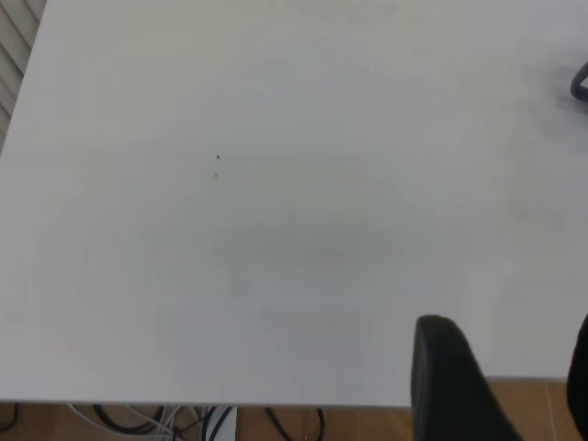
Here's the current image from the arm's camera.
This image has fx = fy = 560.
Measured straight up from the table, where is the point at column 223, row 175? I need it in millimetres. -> 0 millimetres
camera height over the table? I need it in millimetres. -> 464 millimetres
